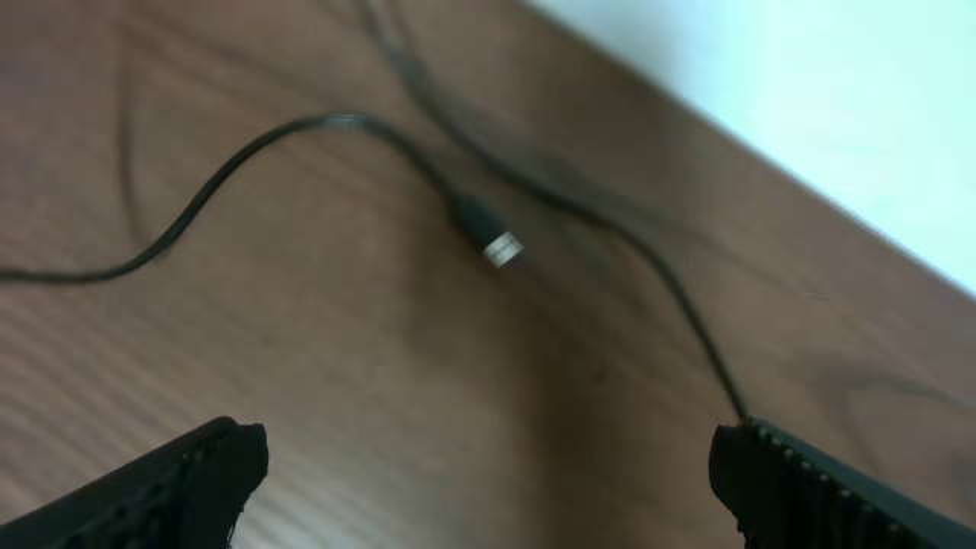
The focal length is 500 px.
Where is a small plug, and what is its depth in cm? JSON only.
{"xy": [482, 226], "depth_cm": 26.1}
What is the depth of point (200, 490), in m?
0.08
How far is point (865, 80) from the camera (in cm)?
22.4
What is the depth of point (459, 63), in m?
0.28
